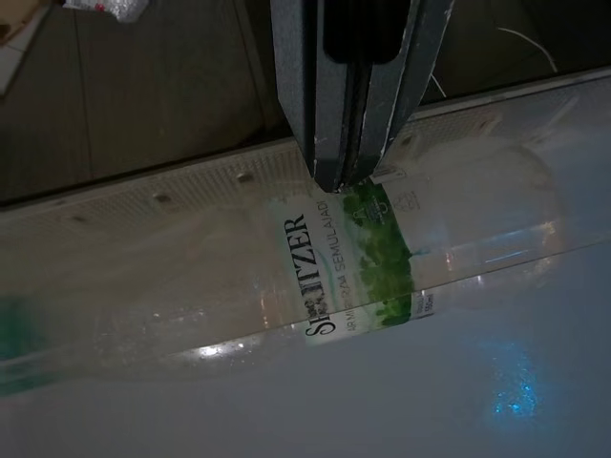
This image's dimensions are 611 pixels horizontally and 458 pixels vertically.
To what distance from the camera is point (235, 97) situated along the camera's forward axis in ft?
1.381

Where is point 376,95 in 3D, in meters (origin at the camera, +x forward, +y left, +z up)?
(0.071, -0.013, 0.026)

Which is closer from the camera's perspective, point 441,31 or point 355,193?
point 441,31

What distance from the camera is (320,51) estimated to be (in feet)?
0.215

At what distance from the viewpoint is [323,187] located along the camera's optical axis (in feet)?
0.298

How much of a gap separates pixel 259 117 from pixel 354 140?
0.334 meters

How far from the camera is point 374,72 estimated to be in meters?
0.067

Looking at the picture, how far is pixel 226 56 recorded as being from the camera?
0.437m

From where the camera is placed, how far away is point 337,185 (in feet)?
0.299

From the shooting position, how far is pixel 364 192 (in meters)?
0.112

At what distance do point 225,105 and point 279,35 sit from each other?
15.32 inches

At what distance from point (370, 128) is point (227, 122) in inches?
14.81

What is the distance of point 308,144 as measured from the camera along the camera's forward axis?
0.083 meters

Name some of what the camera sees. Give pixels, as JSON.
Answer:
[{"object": "clear plastic bottle", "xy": [363, 276]}]

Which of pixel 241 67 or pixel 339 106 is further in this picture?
pixel 241 67

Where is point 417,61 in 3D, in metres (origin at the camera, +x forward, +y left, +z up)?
(0.064, -0.019, 0.030)

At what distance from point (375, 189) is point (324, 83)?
1.83 inches

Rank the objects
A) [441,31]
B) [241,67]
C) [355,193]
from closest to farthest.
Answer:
[441,31] < [355,193] < [241,67]
